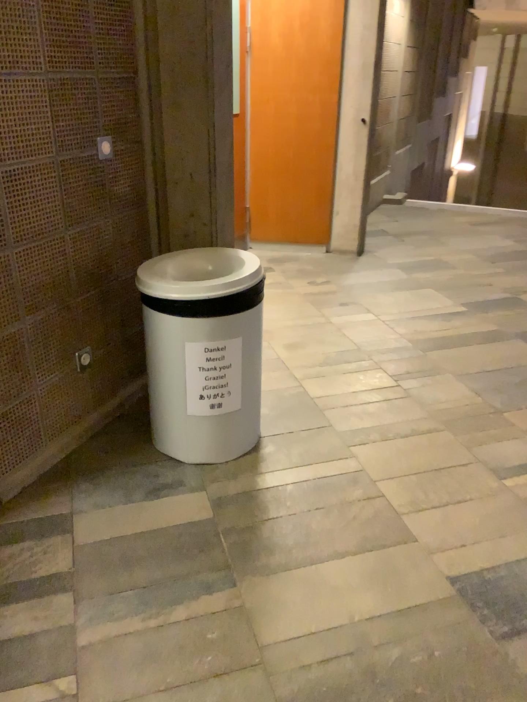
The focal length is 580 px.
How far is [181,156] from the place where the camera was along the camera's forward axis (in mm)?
2271

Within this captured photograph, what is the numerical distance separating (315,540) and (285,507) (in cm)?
18

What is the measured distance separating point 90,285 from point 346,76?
114 inches

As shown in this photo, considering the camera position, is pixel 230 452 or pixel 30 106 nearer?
pixel 30 106

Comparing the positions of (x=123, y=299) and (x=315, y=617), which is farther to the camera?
(x=123, y=299)

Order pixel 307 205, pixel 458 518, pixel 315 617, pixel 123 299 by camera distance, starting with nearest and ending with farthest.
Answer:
pixel 315 617 → pixel 458 518 → pixel 123 299 → pixel 307 205

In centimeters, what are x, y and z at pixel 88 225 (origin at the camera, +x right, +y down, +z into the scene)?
(-64, -44, 215)

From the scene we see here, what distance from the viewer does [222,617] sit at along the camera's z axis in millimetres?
1593

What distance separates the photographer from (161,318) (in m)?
1.98

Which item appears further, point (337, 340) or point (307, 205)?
point (307, 205)

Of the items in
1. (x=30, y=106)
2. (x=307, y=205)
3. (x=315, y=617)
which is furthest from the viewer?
(x=307, y=205)

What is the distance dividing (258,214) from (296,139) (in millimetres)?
650

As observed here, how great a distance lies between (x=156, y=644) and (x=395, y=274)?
3.32m

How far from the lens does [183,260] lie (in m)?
2.23

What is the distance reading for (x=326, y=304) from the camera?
12.3 ft

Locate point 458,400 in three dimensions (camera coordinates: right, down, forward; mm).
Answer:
(890, 259, 2654)

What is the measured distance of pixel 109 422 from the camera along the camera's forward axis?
8.05 ft

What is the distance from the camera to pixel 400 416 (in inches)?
99.6

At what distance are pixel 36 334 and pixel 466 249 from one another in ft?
13.0

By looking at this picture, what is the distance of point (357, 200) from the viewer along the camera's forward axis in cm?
453

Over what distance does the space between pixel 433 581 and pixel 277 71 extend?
3.78 metres

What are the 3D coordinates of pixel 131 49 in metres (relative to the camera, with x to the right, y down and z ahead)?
(-0.49, -1.11, 2.20)

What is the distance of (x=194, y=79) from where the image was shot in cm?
216
